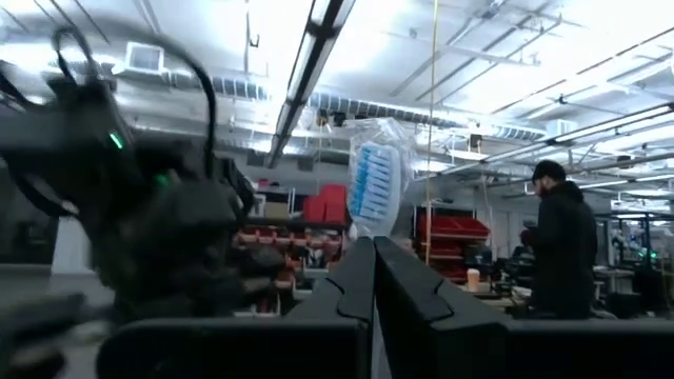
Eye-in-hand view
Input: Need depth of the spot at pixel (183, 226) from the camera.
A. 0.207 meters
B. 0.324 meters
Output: A
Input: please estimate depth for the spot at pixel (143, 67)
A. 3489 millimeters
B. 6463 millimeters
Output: A
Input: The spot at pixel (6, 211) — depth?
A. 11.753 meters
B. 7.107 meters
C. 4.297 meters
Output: C
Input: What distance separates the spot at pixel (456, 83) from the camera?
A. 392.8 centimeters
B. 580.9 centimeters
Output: A
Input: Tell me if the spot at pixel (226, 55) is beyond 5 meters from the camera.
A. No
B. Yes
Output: A
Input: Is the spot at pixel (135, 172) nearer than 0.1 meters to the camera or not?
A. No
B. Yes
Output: A
